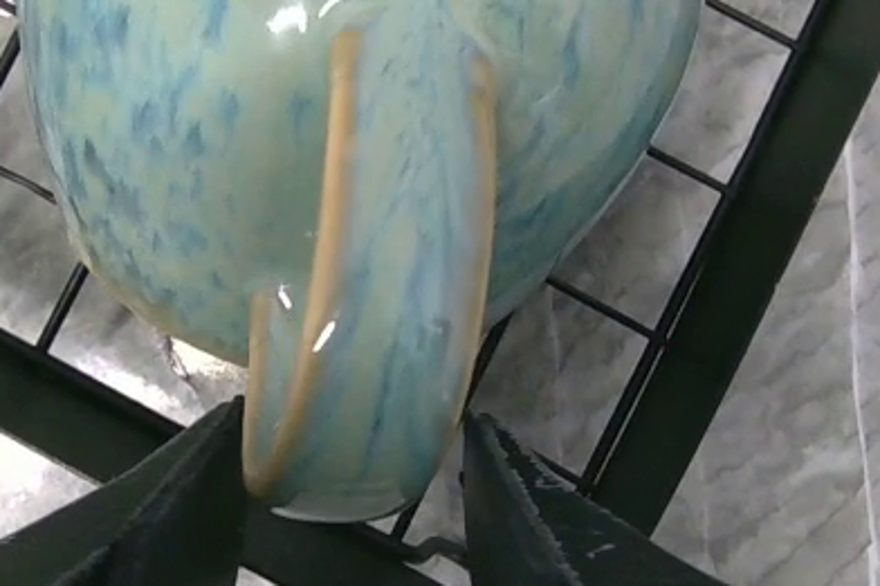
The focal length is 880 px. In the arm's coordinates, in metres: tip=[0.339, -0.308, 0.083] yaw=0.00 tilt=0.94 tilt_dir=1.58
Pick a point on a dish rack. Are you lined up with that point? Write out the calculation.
Dish rack: pixel (355, 571)
Going straight down, the gripper lands at: (354, 428)
Offset right in the picture ≈ -0.001 m
Offset up in the picture ≈ -0.027 m
Picture right, in the arm's axes = (cos(yaw), sin(yaw)) = (cos(0.00), sin(0.00)) = (1.000, 0.000)
Picture up, in the arm's axes = (-sin(yaw), cos(yaw)) = (0.000, 1.000)
Move = offset right × picture right + offset up × picture up = -0.001 × (1.000, 0.000) + (-0.027) × (0.000, 1.000) = (-0.001, -0.027) m
Goal = tip + move = (0.339, -0.308) + (-0.001, -0.027) = (0.338, -0.335) m
Length of the move = √((-0.001)² + (-0.027)²) = 0.027 m
Lined up (within 0.02 m)? 0.027 ≥ 0.02, so no
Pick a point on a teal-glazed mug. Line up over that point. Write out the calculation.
Teal-glazed mug: pixel (360, 32)
Going straight down, the gripper lands at: (354, 428)
Offset right in the picture ≈ 0.002 m
Offset up in the picture ≈ 0.047 m
Picture right, in the arm's axes = (cos(yaw), sin(yaw)) = (cos(0.00), sin(0.00)) = (1.000, 0.000)
Picture up, in the arm's axes = (-sin(yaw), cos(yaw)) = (0.000, 1.000)
Move = offset right × picture right + offset up × picture up = 0.002 × (1.000, 0.000) + 0.047 × (0.000, 1.000) = (0.002, 0.047) m
Goal = tip + move = (0.339, -0.308) + (0.002, 0.047) = (0.341, -0.261) m
Length of the move = √(0.002² + 0.047²) = 0.047 m
Lined up to begin with (within 0.02 m)? 0.047 ≥ 0.02, so no
